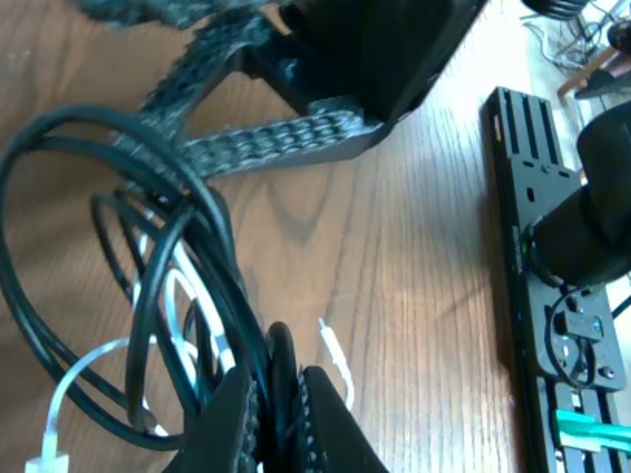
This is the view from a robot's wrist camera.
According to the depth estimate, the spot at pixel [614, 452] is 347 millimetres from the camera.
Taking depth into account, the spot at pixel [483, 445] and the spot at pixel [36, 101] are 416 millimetres apart.
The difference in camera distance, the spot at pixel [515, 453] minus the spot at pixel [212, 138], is 205 millimetres.
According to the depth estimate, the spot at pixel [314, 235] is 391 millimetres from the camera.
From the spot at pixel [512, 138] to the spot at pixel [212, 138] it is 414 millimetres.
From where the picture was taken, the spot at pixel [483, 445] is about 342 millimetres away.
